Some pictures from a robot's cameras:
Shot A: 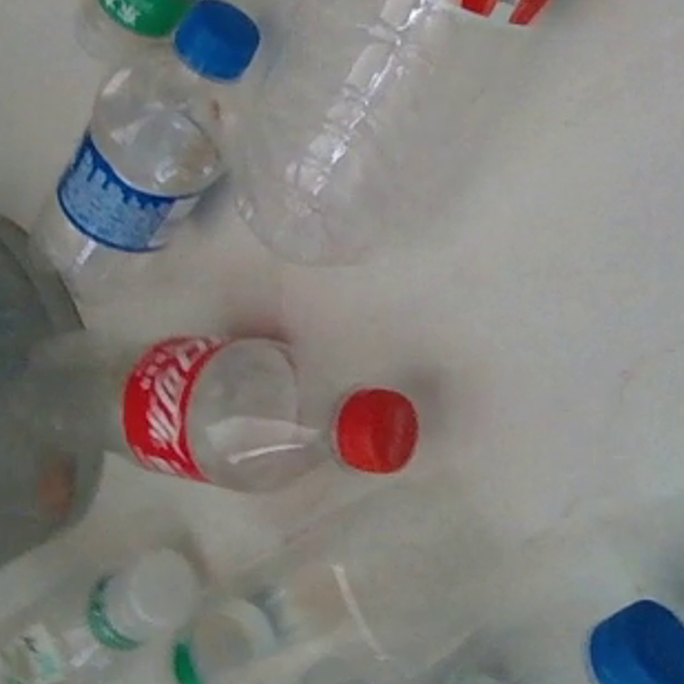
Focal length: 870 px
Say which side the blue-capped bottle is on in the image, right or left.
Left
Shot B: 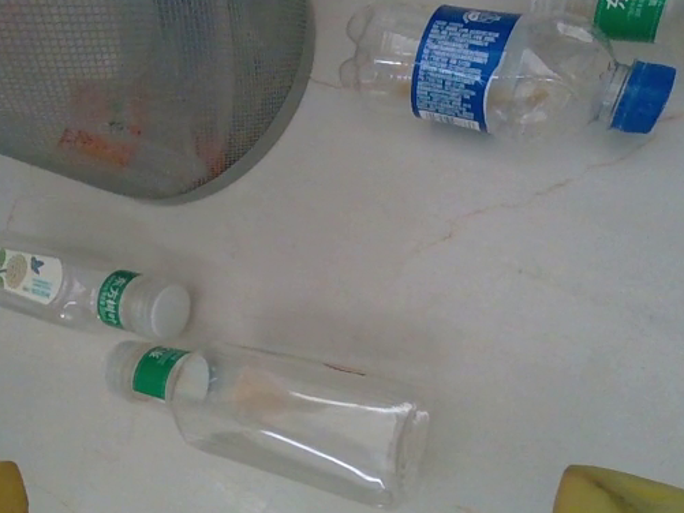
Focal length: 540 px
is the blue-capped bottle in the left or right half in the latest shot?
Right
